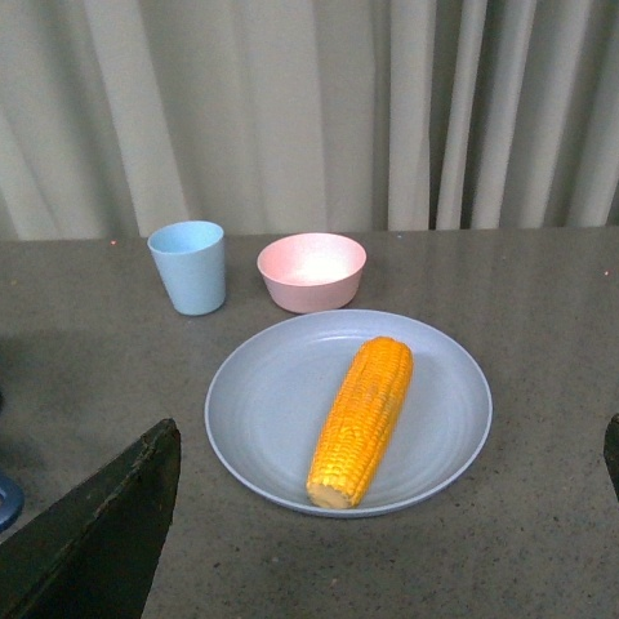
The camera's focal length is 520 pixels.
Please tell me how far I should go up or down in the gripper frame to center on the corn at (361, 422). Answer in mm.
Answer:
170 mm down
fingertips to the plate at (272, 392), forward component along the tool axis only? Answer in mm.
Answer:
around 269 mm
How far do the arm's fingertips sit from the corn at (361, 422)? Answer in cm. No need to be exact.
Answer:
around 26 cm
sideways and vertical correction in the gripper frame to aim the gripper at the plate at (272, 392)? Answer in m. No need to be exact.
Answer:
0.07 m to the left; 0.21 m down
